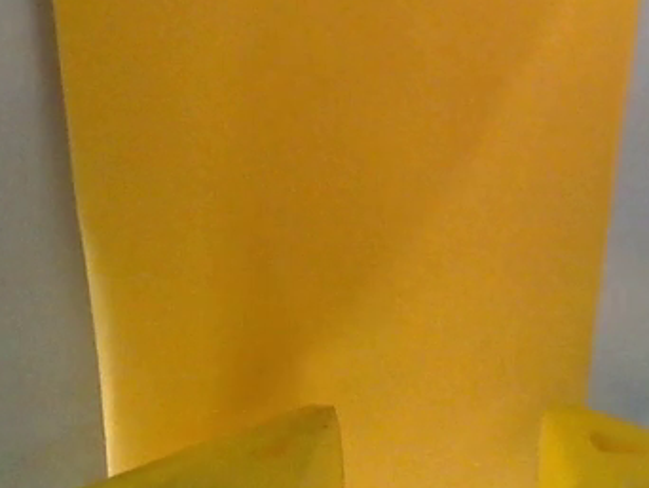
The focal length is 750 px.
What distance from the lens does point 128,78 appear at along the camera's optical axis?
0.078 metres

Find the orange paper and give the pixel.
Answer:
(352, 92)

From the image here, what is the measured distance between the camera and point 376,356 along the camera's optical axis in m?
0.113

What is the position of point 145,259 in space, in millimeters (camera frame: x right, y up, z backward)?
(-19, -1, -86)

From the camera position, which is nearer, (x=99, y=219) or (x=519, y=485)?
(x=99, y=219)

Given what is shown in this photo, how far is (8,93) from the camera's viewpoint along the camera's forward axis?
0.237 ft

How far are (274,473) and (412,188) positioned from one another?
0.148 ft

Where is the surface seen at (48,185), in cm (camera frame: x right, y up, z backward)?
(-2.7, 0.6, -7.7)

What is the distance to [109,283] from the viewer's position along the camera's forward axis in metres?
0.085

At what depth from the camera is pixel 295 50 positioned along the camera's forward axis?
0.087 metres

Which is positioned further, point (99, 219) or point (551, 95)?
point (551, 95)

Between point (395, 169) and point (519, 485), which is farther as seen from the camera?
point (519, 485)

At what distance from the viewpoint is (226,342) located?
0.096 meters

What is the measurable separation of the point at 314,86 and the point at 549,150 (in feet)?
0.164

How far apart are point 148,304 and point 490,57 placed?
0.190 ft

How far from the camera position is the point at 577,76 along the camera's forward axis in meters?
0.119

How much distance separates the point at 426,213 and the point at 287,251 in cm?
2.4

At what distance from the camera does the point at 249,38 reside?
0.083m
